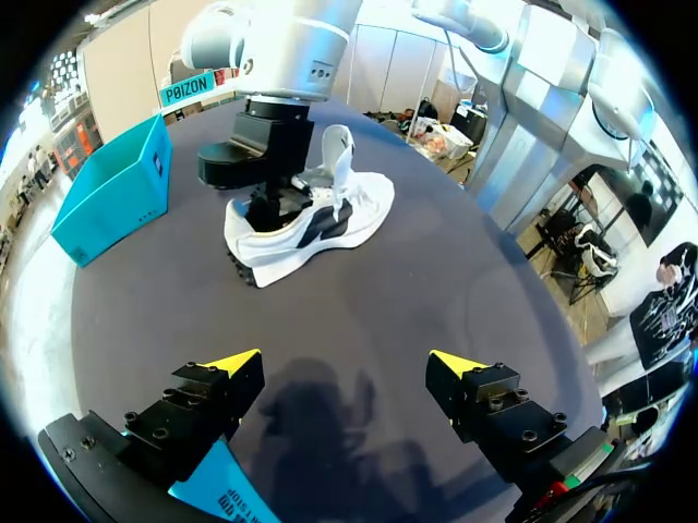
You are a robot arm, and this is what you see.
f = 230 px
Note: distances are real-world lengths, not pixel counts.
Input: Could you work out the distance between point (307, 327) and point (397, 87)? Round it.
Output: 289 cm
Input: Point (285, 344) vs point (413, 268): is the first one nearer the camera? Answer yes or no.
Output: yes
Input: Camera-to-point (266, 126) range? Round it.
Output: 17 cm
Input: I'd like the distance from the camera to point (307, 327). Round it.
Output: 29 cm
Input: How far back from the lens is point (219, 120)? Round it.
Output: 61 cm
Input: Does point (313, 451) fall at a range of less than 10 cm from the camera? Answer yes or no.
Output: no
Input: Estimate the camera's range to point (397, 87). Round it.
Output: 206 cm
